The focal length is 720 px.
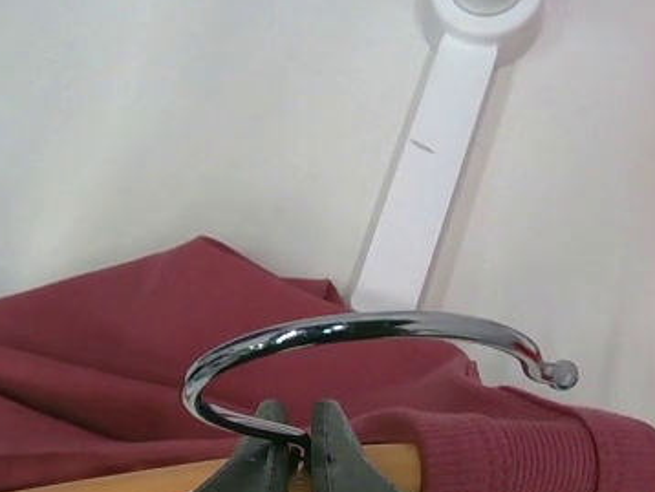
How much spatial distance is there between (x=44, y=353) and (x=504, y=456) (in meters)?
0.229

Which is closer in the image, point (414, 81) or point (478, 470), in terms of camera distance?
point (478, 470)

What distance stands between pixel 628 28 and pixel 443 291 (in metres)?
0.173

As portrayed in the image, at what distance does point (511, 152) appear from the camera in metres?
0.363

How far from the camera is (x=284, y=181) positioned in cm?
36.5

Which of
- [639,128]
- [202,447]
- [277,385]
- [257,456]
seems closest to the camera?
[257,456]

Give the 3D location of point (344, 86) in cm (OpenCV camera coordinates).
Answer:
(0.9, -8.2, 38.2)

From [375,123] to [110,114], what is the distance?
0.140 m

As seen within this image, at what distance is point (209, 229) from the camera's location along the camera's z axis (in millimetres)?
359

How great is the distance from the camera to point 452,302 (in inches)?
13.31

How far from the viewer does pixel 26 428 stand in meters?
0.288

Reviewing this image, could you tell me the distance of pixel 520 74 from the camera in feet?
1.239

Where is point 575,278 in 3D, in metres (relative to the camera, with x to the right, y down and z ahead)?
(0.117, 0.016, 0.338)

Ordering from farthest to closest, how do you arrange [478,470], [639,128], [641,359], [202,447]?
[639,128], [641,359], [202,447], [478,470]

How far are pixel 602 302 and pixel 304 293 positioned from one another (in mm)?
140

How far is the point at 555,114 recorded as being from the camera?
36.8cm

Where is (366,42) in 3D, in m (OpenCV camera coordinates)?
(0.021, -0.106, 0.390)

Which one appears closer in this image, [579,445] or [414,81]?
[579,445]

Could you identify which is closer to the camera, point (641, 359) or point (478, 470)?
point (478, 470)

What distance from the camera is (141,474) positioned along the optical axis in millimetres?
156

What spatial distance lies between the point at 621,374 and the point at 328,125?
186 mm

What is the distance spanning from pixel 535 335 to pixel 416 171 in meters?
0.095

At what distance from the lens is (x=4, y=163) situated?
38.0 cm
